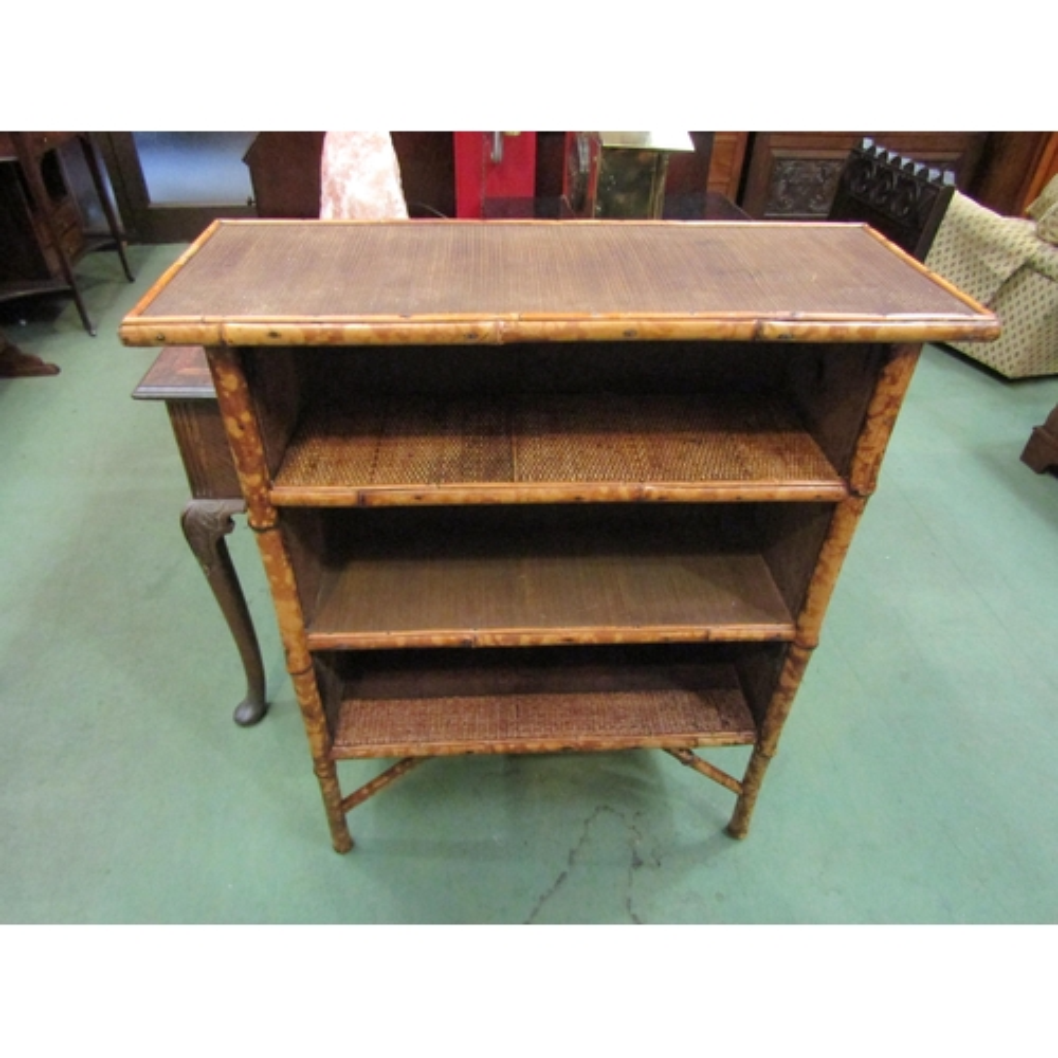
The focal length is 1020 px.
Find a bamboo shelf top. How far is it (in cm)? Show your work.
Position in the image: (540, 284)
Opposite edges: (159, 284), (997, 322)
Size in pixels = √((997 − 159)² + (322 − 284)²) = 839 px
Actual size ≈ 92.3 cm
Depth = focal length × actual size ÷ size in pixels = 1020 × 92.3 ÷ 839 = 112.2 cm
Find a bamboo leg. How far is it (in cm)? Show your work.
Position in the image: (280, 574)
Opposite edges: (221, 345), (348, 849)
Size in pixels = √((348 − 221)² + (849 − 345)²) = 520 px
Actual size ≈ 60.6 cm
Depth = focal length × actual size ÷ size in pixels = 1020 × 60.6 ÷ 520 = 118.9 cm
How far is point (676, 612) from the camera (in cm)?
135.6
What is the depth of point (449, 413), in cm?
131.5
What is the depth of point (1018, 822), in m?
1.68
